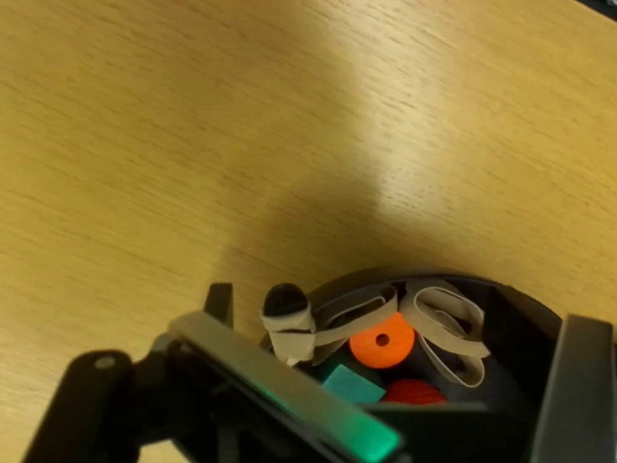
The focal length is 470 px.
### How far does the spot at pixel (499, 181) lie from the point of view of this shot, in cm? Tell me briefly.
The depth of the spot at pixel (499, 181) is 25.5 cm.

### Estimate depth: the orange disc. In cm, please. Use a full sentence.
The camera is separated from the orange disc by 24.6 cm.

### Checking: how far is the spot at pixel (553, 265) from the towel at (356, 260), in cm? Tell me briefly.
I can't tell, because I don't see any towel.

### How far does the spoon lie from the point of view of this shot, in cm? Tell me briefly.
I can't find the spoon in this picture.

### Could you estimate how far the spot at pixel (83, 266) is from the camera, in cm? Use a full sentence.
In this image, the depth of the spot at pixel (83, 266) is roughly 24.2 cm.

